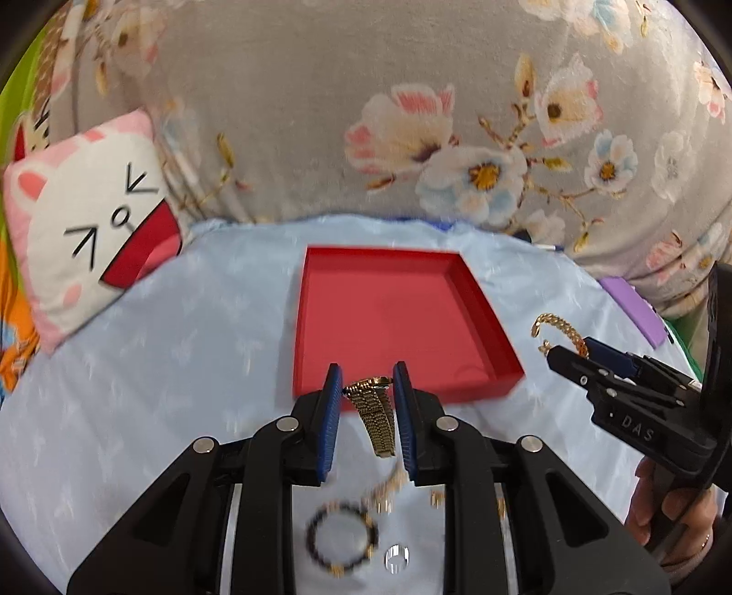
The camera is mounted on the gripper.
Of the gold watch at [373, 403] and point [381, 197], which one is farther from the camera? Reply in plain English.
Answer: Between point [381, 197] and the gold watch at [373, 403], the object deeper in the scene is point [381, 197].
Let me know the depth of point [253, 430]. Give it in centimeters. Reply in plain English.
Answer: The depth of point [253, 430] is 23.4 cm.
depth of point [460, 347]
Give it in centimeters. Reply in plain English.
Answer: Point [460, 347] is at a depth of 34.9 cm.
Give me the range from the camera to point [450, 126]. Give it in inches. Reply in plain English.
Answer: Seen from the camera, point [450, 126] lies at a depth of 15.4 in.
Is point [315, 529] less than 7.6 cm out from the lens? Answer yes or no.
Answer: no
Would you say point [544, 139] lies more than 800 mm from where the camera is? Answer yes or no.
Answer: no
